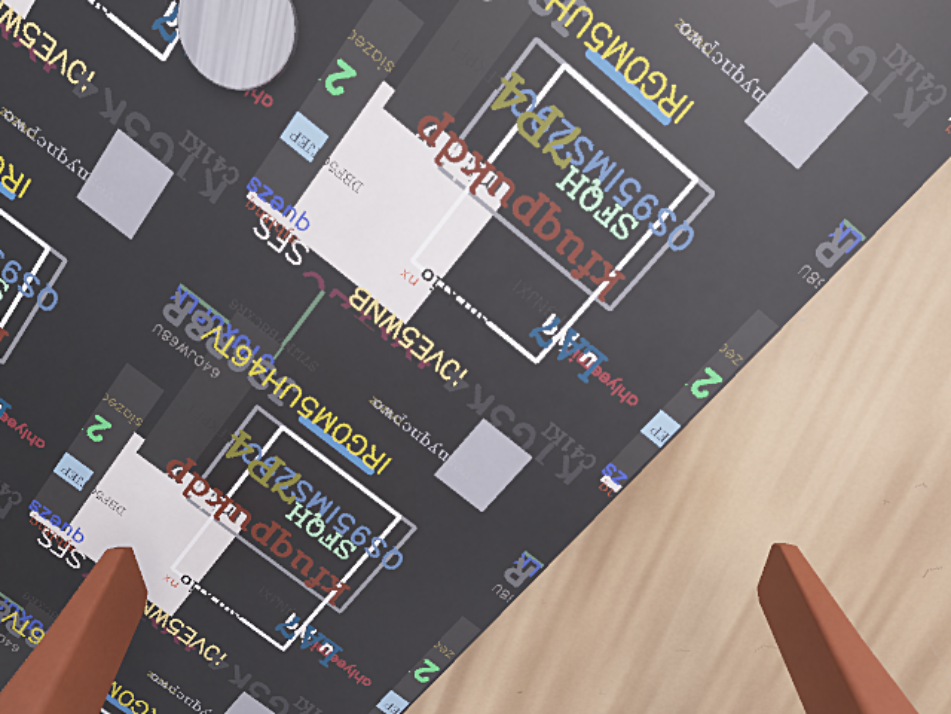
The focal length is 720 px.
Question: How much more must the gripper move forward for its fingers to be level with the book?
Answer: 2.0 centimetres

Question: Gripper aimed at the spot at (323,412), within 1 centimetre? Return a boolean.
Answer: False

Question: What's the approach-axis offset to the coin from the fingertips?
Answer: 3.3 centimetres

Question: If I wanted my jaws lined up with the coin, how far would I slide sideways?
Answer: 3.1 centimetres left

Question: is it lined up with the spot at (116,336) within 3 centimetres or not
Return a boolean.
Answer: False

